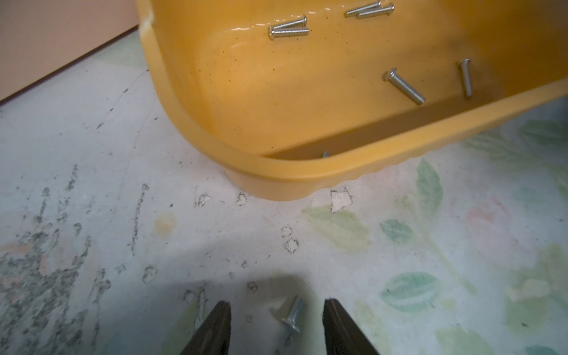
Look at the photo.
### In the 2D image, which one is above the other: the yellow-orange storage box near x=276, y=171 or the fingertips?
the yellow-orange storage box near x=276, y=171

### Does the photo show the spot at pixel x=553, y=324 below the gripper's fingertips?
yes

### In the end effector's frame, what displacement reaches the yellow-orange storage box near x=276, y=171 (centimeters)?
0 centimeters to the left, 6 centimeters up and 1 centimeter back

